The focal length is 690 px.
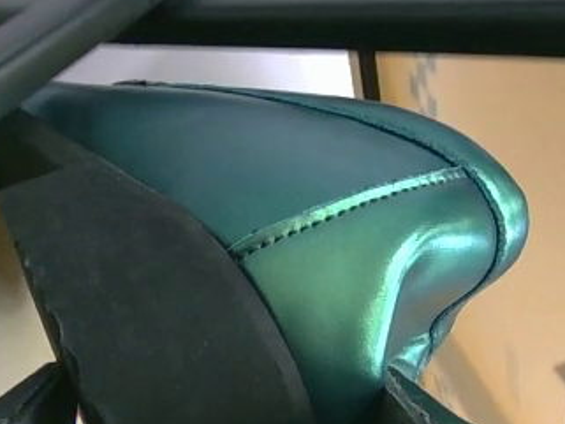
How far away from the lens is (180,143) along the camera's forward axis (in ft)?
0.480

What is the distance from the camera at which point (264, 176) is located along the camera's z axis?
132 millimetres

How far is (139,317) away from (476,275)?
6.8cm

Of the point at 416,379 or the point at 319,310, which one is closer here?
the point at 319,310

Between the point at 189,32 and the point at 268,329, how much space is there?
136mm

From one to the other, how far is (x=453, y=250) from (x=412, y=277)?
0.41 inches

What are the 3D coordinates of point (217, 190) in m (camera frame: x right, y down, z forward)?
(-0.013, -0.004, 0.132)

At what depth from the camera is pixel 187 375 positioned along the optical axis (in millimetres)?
107

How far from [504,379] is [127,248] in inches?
10.38

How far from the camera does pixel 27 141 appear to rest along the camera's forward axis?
0.168m

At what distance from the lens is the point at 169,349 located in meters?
0.108

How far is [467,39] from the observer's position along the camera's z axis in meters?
0.178

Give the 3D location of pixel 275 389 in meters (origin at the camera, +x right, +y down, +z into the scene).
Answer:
(-0.001, 0.029, 0.109)

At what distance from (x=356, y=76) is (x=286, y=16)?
0.182 m

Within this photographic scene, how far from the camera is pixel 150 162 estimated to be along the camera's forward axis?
0.145m

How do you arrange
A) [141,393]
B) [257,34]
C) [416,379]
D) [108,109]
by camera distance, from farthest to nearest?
1. [257,34]
2. [108,109]
3. [416,379]
4. [141,393]

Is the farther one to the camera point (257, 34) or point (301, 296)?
point (257, 34)

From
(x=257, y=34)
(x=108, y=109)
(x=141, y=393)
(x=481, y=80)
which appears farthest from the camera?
(x=481, y=80)

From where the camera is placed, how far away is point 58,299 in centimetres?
11.1

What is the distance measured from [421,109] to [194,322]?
26.4 cm

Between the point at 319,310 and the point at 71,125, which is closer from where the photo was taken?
the point at 319,310

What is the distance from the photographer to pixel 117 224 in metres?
0.123

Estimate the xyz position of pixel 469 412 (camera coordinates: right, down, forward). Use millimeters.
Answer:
(102, 111, 379)
